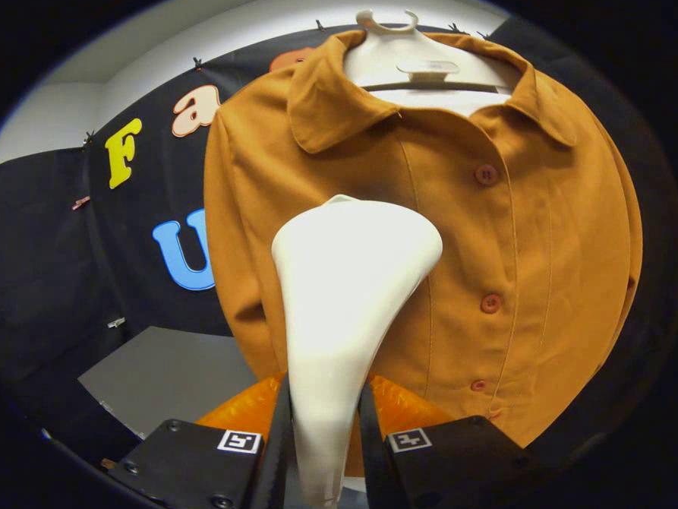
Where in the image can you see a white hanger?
[412, 58]

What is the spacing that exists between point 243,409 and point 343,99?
201mm

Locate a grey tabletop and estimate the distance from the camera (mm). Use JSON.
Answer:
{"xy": [168, 377], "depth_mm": 342}

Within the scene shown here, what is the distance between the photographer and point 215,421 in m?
0.070

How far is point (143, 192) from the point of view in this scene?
744mm

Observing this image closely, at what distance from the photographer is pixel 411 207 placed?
0.161 metres

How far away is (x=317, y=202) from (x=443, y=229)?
0.295 feet

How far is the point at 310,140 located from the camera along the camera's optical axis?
0.519 ft

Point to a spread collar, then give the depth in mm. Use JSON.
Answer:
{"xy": [329, 97], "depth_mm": 132}

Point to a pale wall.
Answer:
(154, 51)

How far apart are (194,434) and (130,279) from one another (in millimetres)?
1248

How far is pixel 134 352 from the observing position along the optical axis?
0.414 meters

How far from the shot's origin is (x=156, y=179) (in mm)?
729

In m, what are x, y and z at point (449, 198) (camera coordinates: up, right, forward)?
(0.043, 0.074, 0.151)

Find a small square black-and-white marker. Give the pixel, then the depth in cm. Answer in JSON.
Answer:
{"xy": [238, 441], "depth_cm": 5.5}

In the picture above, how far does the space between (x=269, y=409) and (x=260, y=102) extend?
0.255 m

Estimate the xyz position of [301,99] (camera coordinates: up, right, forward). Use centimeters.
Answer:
(13.0, -2.5, 14.7)

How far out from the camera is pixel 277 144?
6.82 inches

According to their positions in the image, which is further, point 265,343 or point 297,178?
point 265,343

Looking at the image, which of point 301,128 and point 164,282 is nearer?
point 301,128

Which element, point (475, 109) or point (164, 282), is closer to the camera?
point (475, 109)

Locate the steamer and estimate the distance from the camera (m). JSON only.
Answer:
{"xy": [344, 316], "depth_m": 0.118}

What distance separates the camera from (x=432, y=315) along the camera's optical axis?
174 mm
